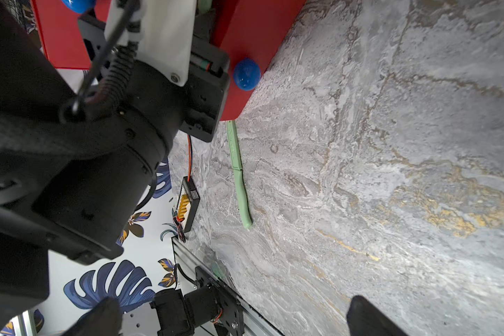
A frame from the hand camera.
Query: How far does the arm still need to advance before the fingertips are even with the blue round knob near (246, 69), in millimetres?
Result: That'd be 206 millimetres.
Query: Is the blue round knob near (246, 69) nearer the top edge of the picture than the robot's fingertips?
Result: Yes.
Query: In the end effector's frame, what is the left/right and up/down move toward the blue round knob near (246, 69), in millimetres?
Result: You'd move 10 millimetres right and 71 millimetres up.
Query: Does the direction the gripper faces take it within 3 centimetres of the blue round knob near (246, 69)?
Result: No
